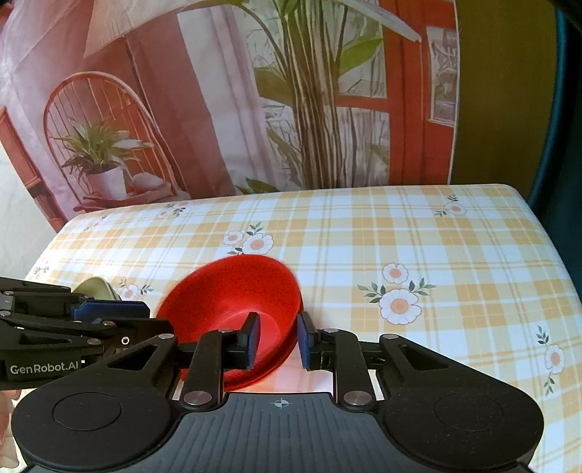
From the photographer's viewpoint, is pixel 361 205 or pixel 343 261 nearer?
pixel 343 261

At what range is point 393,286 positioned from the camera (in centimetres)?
25.2

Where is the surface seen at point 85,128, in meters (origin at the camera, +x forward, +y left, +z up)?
(0.454, 0.446, 0.286)

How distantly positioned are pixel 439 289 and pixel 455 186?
8.40 inches

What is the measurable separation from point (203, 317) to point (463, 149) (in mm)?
436

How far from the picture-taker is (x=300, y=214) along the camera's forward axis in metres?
0.364

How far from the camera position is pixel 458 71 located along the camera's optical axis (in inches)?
9.99

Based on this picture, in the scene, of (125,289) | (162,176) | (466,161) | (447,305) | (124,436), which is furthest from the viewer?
(162,176)

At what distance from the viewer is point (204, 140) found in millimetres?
456

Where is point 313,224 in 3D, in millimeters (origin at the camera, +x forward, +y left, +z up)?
(342, -42, 37)

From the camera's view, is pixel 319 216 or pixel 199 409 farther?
pixel 319 216

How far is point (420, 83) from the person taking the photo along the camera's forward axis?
291mm

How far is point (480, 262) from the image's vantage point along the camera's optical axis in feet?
0.791

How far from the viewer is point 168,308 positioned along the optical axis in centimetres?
18.4

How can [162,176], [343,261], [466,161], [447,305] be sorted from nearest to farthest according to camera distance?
[447,305] < [343,261] < [466,161] < [162,176]

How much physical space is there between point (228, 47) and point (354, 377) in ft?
1.417

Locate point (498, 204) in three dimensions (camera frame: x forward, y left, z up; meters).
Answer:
(0.296, -0.319, 0.072)

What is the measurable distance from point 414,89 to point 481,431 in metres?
0.407

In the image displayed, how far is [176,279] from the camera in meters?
0.321

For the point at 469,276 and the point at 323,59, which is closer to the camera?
the point at 469,276

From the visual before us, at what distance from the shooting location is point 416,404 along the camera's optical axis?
0.051m

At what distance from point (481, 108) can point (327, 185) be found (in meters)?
0.310

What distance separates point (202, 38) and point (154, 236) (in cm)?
32.4
